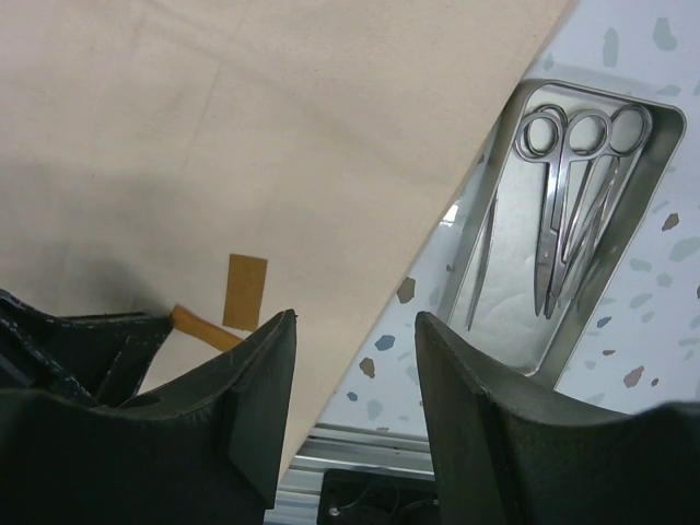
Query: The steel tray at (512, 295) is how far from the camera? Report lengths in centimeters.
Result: 29.6
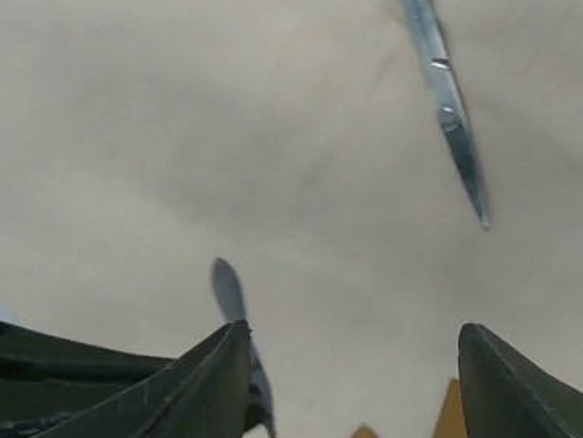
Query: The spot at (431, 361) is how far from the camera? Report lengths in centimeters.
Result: 27.8
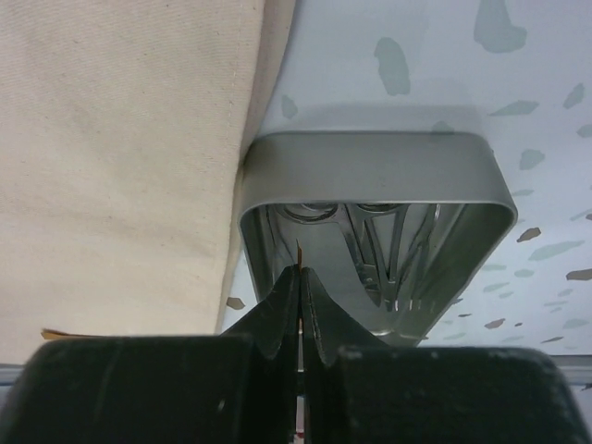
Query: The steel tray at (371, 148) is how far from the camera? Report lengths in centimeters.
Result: 11.7
